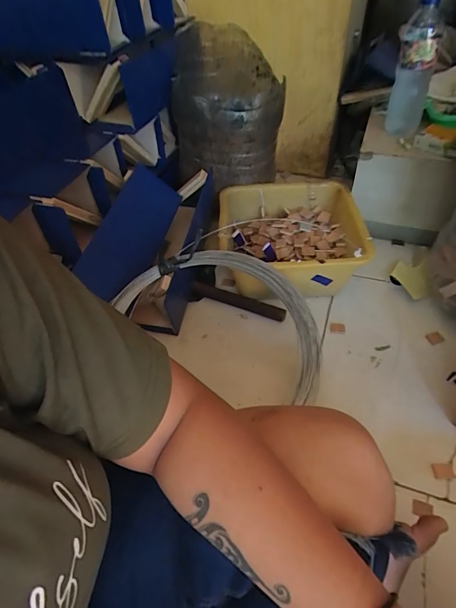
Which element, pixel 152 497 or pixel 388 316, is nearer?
pixel 152 497

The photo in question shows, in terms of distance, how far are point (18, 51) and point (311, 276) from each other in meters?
0.685

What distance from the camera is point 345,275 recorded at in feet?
2.150

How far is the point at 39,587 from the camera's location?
0.552 ft

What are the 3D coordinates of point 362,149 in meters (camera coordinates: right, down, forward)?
(0.264, -0.304, 0.714)

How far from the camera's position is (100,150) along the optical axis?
0.745m

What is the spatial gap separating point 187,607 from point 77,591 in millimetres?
173

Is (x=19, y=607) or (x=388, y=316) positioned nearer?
(x=19, y=607)

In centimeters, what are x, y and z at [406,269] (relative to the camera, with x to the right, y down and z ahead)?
(35.6, -6.8, 72.5)

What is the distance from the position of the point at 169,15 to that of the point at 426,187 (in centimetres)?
62.9

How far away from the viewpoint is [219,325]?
0.688m

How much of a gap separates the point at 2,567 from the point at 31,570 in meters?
0.014

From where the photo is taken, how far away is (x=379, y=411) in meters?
0.566

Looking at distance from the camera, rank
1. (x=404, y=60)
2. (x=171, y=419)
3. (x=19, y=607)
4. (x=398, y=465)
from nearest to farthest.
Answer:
1. (x=19, y=607)
2. (x=171, y=419)
3. (x=398, y=465)
4. (x=404, y=60)

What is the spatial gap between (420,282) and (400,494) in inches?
15.65

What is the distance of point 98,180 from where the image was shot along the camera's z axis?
2.173ft

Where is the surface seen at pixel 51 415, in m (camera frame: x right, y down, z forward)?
(-0.100, 0.063, 0.206)

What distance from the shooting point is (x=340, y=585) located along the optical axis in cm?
21.5

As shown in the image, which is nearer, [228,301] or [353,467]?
[353,467]

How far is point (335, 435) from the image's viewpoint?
1.076 ft

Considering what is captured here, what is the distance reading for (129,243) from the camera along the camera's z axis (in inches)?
33.52

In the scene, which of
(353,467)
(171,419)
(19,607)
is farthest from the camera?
(353,467)

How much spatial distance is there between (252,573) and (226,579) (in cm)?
8.2
